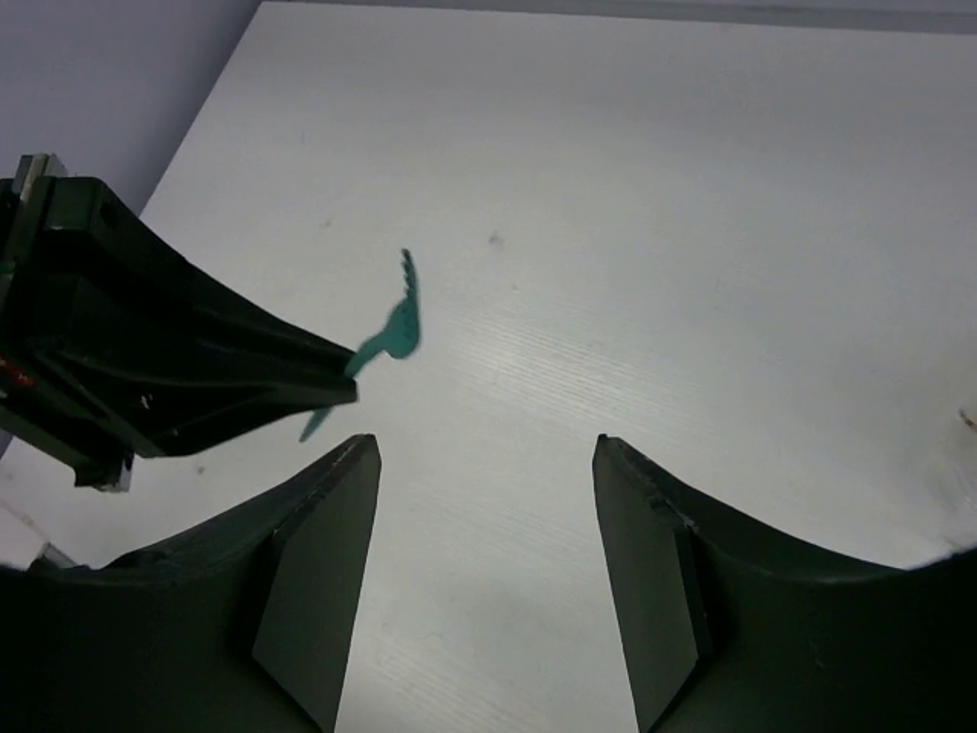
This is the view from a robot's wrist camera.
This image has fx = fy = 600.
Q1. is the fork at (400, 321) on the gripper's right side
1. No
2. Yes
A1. 1.

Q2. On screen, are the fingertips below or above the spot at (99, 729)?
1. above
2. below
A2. 1.

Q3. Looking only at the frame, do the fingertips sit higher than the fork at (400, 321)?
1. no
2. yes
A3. 1.

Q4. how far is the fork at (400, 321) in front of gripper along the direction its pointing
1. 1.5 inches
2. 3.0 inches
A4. 2.

